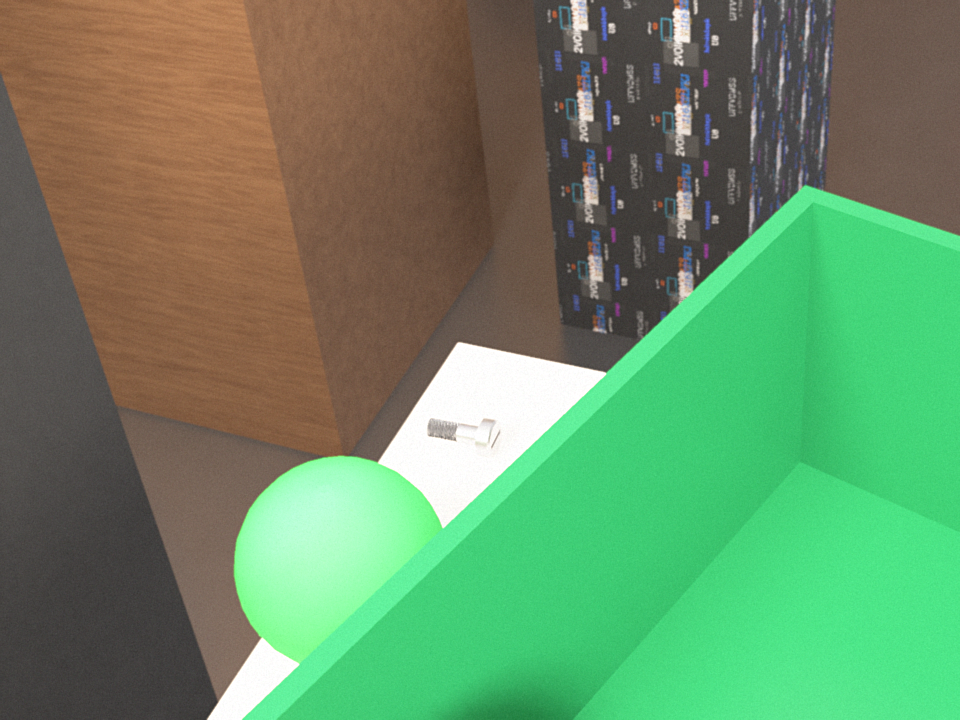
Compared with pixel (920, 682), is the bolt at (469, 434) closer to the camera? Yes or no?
no
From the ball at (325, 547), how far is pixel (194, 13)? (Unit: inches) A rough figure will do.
Approximately 47 inches.
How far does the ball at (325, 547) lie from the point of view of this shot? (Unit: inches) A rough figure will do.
Roughly 18 inches from the viewpoint.
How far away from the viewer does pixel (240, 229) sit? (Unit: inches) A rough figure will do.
Roughly 68 inches.
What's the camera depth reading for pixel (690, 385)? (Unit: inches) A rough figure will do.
About 18 inches.
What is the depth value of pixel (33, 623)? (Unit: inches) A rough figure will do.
30 inches, roughly.
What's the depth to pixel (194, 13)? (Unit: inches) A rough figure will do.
It's 61 inches away.
